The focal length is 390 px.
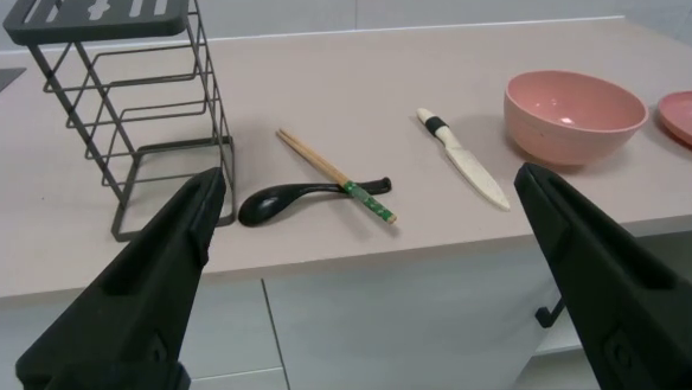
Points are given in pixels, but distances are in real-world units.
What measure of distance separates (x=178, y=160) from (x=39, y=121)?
10.04 inches

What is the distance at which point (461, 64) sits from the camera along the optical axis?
688 millimetres

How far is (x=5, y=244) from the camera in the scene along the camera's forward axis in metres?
0.382

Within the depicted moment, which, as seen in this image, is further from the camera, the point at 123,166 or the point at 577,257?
the point at 123,166

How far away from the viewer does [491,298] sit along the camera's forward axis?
46.7cm

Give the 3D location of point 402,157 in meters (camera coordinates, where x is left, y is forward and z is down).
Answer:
(-0.070, 0.479, -0.047)

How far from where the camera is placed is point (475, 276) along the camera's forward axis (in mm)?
429

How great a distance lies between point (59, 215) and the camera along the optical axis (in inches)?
16.17

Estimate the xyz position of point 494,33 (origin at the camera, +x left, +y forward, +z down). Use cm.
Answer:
(-30.9, 80.5, -33.5)

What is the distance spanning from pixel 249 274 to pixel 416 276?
0.575ft

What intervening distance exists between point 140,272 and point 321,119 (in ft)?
1.566

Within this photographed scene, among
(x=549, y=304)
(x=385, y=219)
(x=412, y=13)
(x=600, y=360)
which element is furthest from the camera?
(x=412, y=13)

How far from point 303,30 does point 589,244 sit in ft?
2.637

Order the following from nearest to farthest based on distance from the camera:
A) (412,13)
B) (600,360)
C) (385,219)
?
(600,360) → (385,219) → (412,13)

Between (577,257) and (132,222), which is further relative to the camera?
(132,222)

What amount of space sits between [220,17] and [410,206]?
23.30 inches

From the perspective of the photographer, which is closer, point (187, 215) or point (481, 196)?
point (187, 215)

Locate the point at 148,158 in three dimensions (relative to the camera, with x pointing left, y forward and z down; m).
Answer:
(0.245, 0.478, -0.045)

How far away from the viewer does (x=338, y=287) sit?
0.406 meters

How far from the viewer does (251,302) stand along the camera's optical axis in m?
0.403

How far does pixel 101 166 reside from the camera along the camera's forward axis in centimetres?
37.7

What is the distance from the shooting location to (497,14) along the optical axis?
2.741ft

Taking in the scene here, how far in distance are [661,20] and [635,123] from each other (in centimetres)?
73.2
